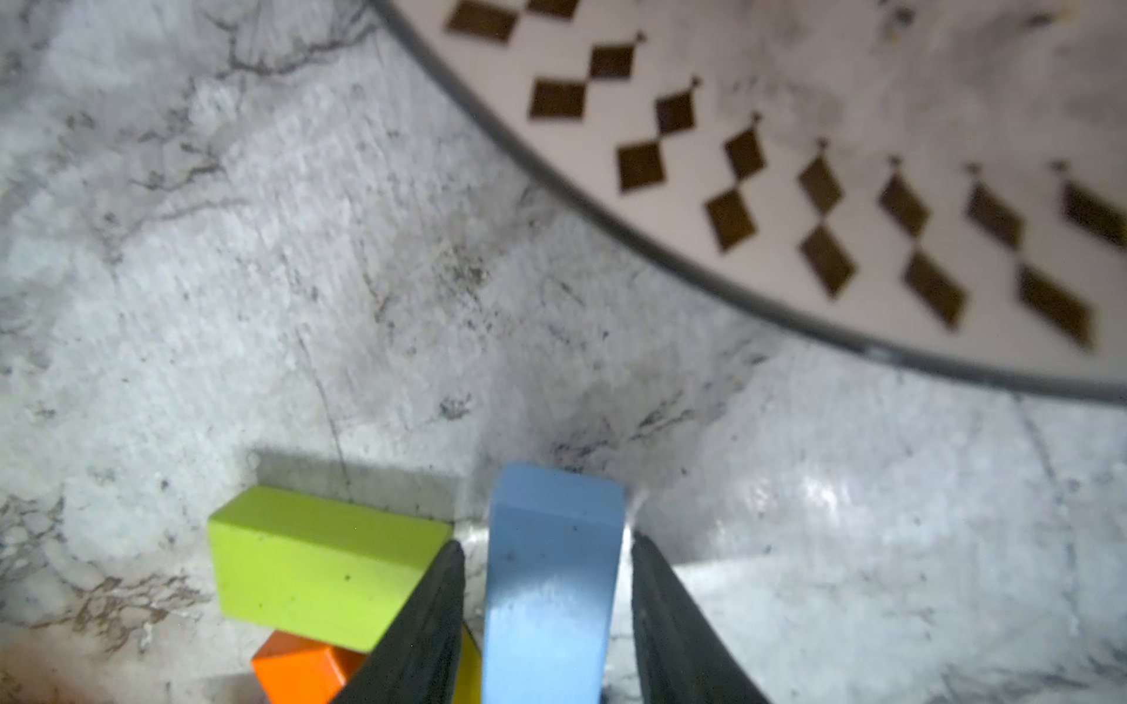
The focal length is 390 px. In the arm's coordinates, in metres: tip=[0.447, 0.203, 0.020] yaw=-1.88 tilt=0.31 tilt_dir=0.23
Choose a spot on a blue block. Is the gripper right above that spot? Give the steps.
Blue block: pixel (555, 506)
Going straight down, the gripper lands at: (551, 565)
Gap right in the picture ≈ 0.002 m
Gap up in the picture ≈ 0.021 m
Picture right, in the arm's axes = (cos(yaw), sin(yaw)) = (cos(-1.88), sin(-1.88)) = (-0.304, -0.953)
Picture up, in the arm's axes = (-sin(yaw), cos(yaw)) = (0.953, -0.304)
Move = gap right × picture right + gap up × picture up = 0.002 × (-0.304, -0.953) + 0.021 × (0.953, -0.304) = (0.019, -0.008) m
New position = tip + move = (0.447, 0.203) + (0.019, -0.008) = (0.466, 0.195) m
Length of the move = √(0.019² + (-0.008)²) = 0.021 m
Lined up (within 0.02 m)? 0.021 ≥ 0.02, so no
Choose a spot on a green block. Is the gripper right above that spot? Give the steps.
Green block: pixel (317, 561)
Going straight down, the gripper lands at: (551, 565)
Gap right in the picture ≈ -0.056 m
Gap up in the picture ≈ 0.000 m
Picture right, in the arm's axes = (cos(yaw), sin(yaw)) = (cos(-1.88), sin(-1.88)) = (-0.304, -0.953)
Picture up, in the arm's axes = (-sin(yaw), cos(yaw)) = (0.953, -0.304)
Move = gap right × picture right + gap up × picture up = -0.056 × (-0.304, -0.953) + 0.000 × (0.953, -0.304) = (0.017, 0.053) m
New position = tip + move = (0.447, 0.203) + (0.017, 0.053) = (0.464, 0.256) m
Length of the move = √(0.017² + 0.053²) = 0.056 m
Lined up (within 0.02 m)? 0.056 ≥ 0.02, so no
